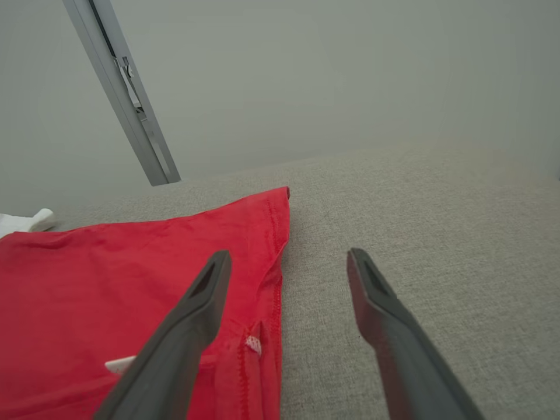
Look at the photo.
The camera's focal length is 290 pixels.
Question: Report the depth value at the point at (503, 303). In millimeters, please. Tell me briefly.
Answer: The distance from the camera to the point at (503, 303) is 157mm.

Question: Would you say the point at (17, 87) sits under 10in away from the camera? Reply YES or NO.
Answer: NO.

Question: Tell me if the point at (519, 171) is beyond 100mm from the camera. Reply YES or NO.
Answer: YES.

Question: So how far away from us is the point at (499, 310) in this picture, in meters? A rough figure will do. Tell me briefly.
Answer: Looking through the camera, the point at (499, 310) is about 0.15m away.

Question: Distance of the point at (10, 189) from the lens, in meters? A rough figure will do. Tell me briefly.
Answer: Relative to the camera, the point at (10, 189) sits at a depth of 0.67m.

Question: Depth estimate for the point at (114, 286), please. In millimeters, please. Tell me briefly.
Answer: The camera sees the point at (114, 286) at a depth of 204mm.

